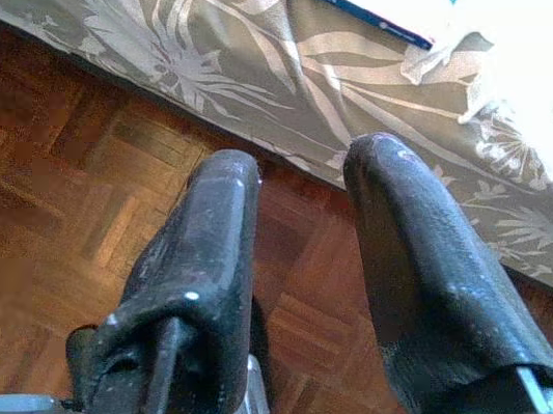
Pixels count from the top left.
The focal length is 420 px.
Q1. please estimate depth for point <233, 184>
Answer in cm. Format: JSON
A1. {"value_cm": 7.4}

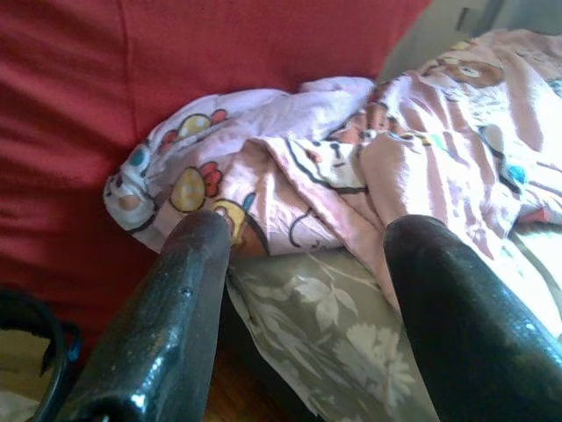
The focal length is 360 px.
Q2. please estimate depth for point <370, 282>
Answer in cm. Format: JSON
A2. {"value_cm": 43.8}

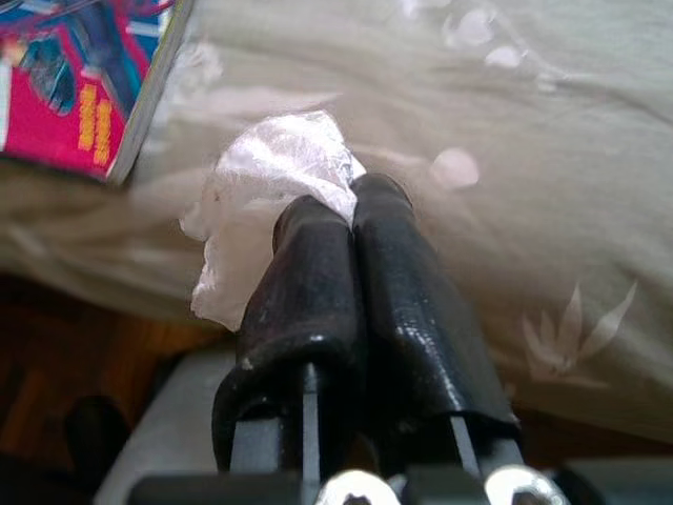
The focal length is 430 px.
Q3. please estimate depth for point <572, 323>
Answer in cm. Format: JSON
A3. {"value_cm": 19.6}

